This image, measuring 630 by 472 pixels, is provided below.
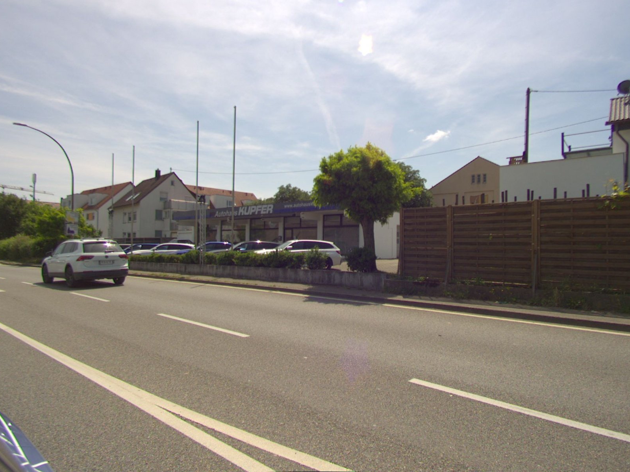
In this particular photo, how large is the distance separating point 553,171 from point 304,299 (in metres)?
14.6

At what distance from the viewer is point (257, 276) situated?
14.6m

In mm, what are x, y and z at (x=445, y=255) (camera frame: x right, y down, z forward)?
(3204, 461, 9618)

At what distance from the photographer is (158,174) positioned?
5852 cm

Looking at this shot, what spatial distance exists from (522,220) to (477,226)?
0.97 meters

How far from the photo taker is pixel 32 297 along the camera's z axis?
37.7 feet

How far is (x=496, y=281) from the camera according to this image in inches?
345

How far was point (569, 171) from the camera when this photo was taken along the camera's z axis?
17.7m

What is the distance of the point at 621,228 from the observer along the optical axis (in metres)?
7.31

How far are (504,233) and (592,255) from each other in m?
1.64

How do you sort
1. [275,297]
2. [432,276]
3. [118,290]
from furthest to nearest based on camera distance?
1. [118,290]
2. [275,297]
3. [432,276]

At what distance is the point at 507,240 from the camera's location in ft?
28.3

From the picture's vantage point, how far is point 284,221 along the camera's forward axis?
31659mm

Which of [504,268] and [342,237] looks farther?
[342,237]

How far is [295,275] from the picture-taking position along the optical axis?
13.3 m

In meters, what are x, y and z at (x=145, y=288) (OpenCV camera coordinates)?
(-5.85, 1.75, 13.66)

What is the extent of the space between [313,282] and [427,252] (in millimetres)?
4173

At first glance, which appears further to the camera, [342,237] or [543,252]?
[342,237]

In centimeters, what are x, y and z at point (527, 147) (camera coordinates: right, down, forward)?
(1363, -555, 2507)

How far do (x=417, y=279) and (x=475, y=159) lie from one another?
163ft

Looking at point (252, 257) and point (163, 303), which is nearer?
point (163, 303)

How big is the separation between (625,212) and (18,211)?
69938mm

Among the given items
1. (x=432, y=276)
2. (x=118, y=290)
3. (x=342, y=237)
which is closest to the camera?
(x=432, y=276)
